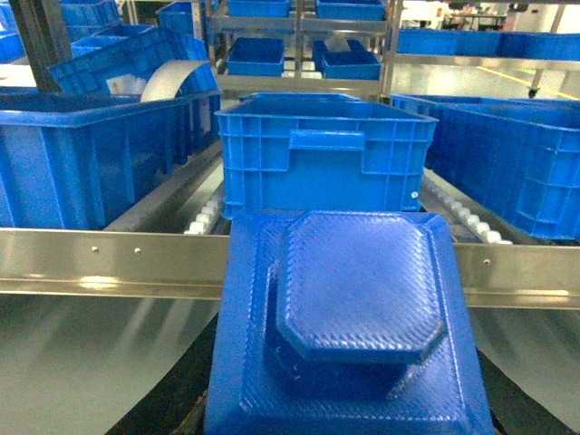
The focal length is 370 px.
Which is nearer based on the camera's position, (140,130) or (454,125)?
(140,130)

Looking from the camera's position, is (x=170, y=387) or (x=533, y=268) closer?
(x=170, y=387)

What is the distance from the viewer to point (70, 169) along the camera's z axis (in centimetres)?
45.3

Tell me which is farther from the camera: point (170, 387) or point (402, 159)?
point (402, 159)

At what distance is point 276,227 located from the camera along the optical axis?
2.72 inches

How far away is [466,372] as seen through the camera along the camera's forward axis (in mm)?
62

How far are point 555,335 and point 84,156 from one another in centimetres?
100.5

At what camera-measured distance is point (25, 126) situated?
0.422 m

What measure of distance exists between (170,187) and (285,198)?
0.250m

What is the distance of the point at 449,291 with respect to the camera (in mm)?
64

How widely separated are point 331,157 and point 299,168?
0.047 m

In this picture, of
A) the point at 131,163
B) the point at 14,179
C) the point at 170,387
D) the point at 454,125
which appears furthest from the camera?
the point at 454,125

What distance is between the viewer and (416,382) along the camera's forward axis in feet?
0.203

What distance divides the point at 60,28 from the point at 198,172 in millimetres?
687

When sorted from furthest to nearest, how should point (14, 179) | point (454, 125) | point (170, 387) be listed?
1. point (454, 125)
2. point (14, 179)
3. point (170, 387)

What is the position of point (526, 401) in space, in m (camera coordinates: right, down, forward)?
(0.042, 0.032, 0.067)

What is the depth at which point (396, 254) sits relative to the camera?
0.066 m

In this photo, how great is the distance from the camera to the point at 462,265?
496mm

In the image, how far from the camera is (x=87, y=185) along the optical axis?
1.571 ft

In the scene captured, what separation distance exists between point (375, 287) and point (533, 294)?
564 mm

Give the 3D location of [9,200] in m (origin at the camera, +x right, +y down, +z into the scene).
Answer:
(-0.360, -0.033, 0.455)

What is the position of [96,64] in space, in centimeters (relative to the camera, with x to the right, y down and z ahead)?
(-48.5, -39.0, 87.4)

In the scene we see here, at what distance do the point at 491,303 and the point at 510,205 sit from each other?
6.60 inches
